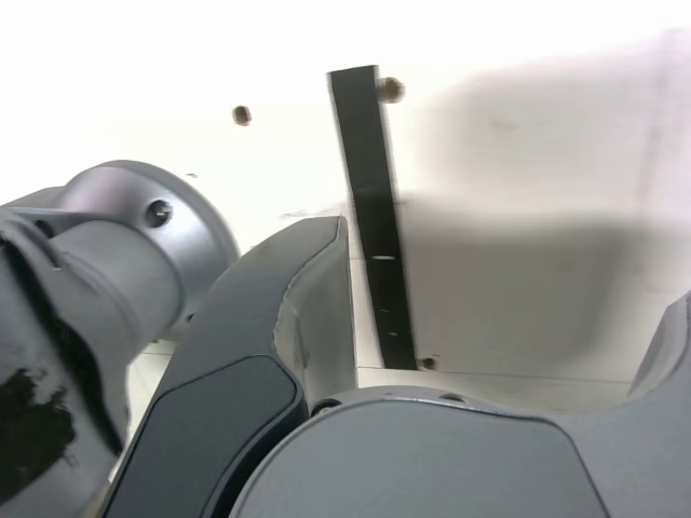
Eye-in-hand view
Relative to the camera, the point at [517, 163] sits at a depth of 15.9 centimeters.
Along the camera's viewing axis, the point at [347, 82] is 16.0 centimeters out.
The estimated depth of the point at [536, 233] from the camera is 17.0 centimeters.
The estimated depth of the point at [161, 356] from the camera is 27.4 centimeters.
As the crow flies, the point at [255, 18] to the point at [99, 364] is 14.3 centimeters.
